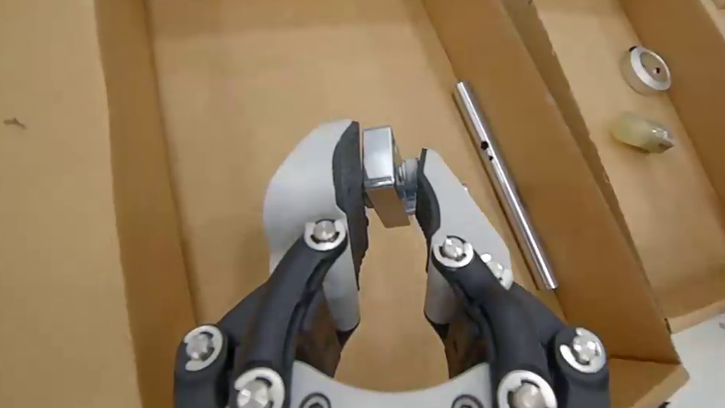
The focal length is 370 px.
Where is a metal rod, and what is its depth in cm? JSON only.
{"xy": [472, 114], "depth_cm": 25.7}
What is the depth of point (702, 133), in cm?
32.4
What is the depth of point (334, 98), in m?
0.240
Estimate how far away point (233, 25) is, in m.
0.237
